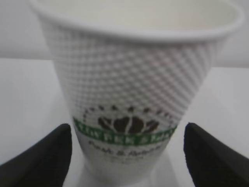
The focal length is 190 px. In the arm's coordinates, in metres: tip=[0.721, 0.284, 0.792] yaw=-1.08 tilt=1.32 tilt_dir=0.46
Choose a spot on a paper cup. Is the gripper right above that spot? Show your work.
Paper cup: pixel (132, 85)
Going straight down, the gripper lands at: (122, 169)
Offset right in the picture ≈ -0.006 m, ignoring height (the point only appears right of the landing spot because of the viewpoint)
Offset up in the picture ≈ -0.025 m, ignoring height (the point only appears above the landing spot because of the viewpoint)
Picture right, in the arm's axes = (cos(yaw), sin(yaw)) = (cos(-1.08), sin(-1.08)) = (0.471, -0.882)
Picture up, in the arm's axes = (-sin(yaw), cos(yaw)) = (0.882, 0.471)
Move = offset right * picture right + offset up * picture up = -0.006 * (0.471, -0.882) + (-0.025) * (0.882, 0.471) = (-0.025, -0.006) m
Target = tip + move = (0.721, 0.284) + (-0.025, -0.006) = (0.696, 0.278) m
Length of the move = sqrt((-0.025)^2 + (-0.006)^2) = 0.026 m
Lined up (within 0.02 m)? 0.026 >= 0.02, so no
